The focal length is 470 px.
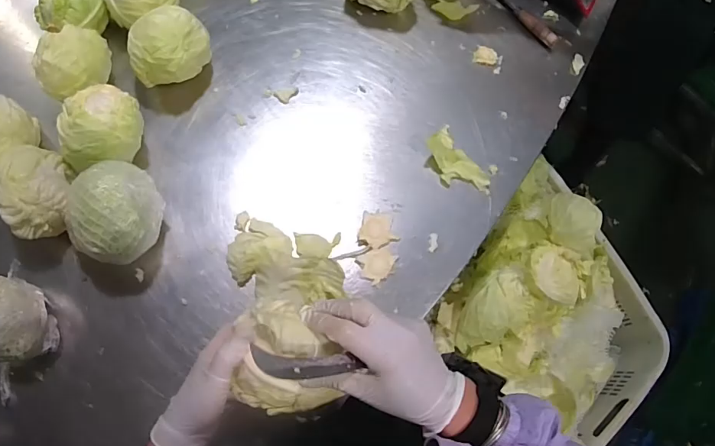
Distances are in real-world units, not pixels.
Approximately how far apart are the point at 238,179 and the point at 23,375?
0.429 m

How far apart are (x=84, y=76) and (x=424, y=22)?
1.842ft

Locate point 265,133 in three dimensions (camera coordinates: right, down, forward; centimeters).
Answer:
(-13.1, -12.9, 66.0)

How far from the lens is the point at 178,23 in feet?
1.867

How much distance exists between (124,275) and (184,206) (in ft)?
0.423

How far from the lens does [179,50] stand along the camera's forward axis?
0.576 metres

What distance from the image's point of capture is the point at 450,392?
36.2cm

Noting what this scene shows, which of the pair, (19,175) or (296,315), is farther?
(19,175)

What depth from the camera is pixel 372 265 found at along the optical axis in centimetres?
61.4

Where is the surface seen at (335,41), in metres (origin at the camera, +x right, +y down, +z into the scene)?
(-0.029, -0.290, 0.717)

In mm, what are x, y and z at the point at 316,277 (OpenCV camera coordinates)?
(-50, 67, 579)

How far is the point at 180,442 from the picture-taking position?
35.9cm

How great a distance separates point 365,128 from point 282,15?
0.815 ft

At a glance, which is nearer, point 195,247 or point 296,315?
point 296,315

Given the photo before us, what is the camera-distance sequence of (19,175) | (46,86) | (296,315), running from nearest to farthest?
(296,315), (19,175), (46,86)

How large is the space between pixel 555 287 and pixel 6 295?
84.9cm

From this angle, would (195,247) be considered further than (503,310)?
No

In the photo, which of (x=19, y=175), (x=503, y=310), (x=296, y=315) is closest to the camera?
(x=296, y=315)

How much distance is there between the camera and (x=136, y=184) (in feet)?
1.683

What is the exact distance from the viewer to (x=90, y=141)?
1.709ft

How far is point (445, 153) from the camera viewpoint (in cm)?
66.4

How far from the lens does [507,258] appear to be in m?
0.854

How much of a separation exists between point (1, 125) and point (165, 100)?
25.8 centimetres
